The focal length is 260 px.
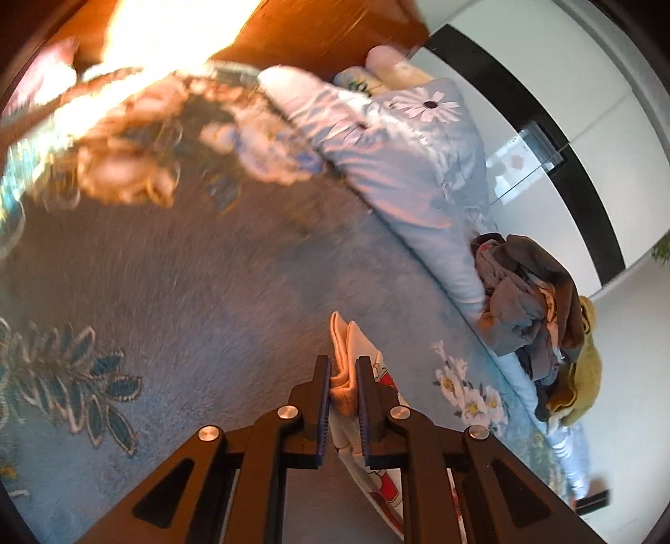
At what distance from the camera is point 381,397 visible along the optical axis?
0.287 ft

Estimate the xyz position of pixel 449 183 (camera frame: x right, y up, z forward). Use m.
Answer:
(0.321, 0.323, 0.652)

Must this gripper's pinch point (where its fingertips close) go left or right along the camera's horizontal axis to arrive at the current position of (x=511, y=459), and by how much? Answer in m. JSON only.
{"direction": "right", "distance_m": 0.047}

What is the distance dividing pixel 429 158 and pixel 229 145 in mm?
490

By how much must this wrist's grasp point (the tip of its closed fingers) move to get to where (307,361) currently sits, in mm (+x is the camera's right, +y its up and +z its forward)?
(-23, -15, 55)

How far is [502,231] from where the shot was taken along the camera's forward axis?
1421mm

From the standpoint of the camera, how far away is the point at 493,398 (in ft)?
1.123

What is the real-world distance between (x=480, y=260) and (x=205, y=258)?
41.1cm

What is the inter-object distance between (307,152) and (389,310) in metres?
0.272

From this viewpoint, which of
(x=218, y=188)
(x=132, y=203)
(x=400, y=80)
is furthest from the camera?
(x=400, y=80)

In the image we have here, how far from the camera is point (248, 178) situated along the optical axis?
0.248 meters

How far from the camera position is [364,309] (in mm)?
255

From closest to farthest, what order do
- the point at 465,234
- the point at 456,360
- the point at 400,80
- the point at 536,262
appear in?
the point at 456,360
the point at 536,262
the point at 465,234
the point at 400,80

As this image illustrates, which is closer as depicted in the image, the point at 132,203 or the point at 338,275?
the point at 132,203

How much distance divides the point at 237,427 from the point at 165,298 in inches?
3.61

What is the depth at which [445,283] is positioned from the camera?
0.383 meters

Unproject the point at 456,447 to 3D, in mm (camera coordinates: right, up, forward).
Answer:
(35, -46, 61)

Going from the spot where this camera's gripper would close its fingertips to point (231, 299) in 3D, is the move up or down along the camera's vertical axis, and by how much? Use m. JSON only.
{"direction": "up", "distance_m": 0.031}

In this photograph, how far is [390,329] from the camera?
0.266 meters

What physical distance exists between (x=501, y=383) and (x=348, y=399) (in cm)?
42.3

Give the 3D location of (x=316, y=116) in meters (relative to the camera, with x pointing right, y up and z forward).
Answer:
(-0.037, 0.286, 0.340)

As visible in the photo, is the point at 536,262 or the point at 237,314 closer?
the point at 237,314

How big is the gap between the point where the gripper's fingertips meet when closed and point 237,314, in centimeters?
8.2

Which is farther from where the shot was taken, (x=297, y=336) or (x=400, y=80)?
(x=400, y=80)

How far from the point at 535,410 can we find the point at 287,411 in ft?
1.933

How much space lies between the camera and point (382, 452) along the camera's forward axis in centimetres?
6.2

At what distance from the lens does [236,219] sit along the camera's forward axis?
0.210 meters
